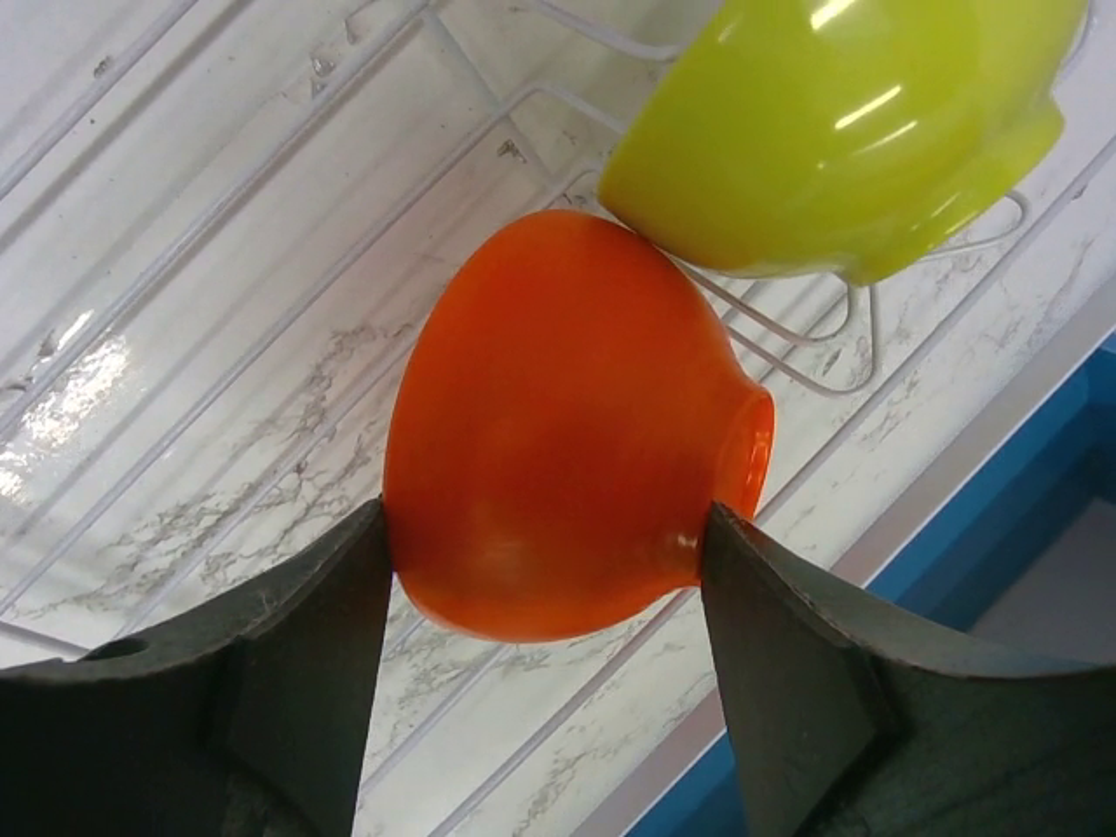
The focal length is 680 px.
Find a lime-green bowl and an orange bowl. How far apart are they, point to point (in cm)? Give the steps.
Lime-green bowl: pixel (837, 122), depth ≈ 11.8 cm
Orange bowl: pixel (558, 435), depth ≈ 12.7 cm
Offset across the image ≈ 7.3 cm
Depth offset = 12.7 - 11.8 = 0.9 cm
Distance = sqrt(offset across the image^2 + depth offset^2) = sqrt(7.3^2 + 0.9^2) = 7.4 cm
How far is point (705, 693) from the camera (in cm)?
40.7
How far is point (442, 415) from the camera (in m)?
0.129
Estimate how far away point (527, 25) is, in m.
0.189
